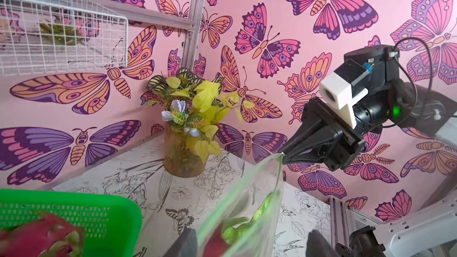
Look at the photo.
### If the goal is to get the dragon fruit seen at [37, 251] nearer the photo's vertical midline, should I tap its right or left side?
left

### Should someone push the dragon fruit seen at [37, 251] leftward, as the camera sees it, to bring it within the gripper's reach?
no

